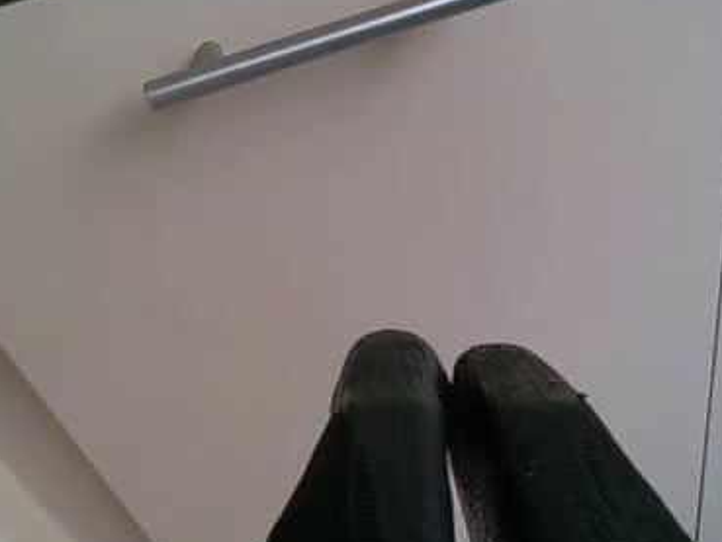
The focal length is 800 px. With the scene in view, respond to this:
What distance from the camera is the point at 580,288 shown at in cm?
45.0

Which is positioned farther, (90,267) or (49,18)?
(90,267)

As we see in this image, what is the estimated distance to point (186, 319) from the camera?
0.398m

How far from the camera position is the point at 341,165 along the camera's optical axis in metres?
0.358

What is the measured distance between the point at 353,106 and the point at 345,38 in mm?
38

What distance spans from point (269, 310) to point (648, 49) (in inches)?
8.69

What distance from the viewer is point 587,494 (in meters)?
0.064

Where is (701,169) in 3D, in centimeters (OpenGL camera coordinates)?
(18.2, 5.4, -41.7)

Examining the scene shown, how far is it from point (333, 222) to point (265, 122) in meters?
0.063

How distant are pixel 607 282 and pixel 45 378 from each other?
30.8 cm

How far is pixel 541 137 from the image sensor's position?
0.378 m

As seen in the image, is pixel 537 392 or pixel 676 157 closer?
pixel 537 392

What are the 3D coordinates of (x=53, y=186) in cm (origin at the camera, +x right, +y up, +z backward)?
(-12.8, 3.5, -33.7)

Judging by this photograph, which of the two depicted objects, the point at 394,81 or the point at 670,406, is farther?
the point at 670,406

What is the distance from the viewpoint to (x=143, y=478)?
46.7 centimetres

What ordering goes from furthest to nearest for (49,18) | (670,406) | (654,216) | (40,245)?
(670,406)
(654,216)
(40,245)
(49,18)

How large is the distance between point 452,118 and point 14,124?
181 mm

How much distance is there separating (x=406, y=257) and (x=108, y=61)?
0.551ft

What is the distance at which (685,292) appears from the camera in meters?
0.474

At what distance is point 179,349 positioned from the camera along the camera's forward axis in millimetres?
410

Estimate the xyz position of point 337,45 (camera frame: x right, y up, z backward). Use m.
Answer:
(-0.009, 0.087, -0.311)

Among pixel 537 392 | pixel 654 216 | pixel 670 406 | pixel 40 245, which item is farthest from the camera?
pixel 670 406

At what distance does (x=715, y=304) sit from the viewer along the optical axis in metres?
0.486
